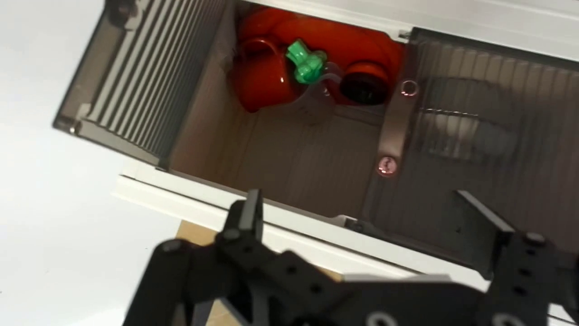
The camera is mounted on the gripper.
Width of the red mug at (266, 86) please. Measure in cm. About 9.4 cm across.
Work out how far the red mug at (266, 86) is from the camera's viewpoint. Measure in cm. Close to 47.3 cm.
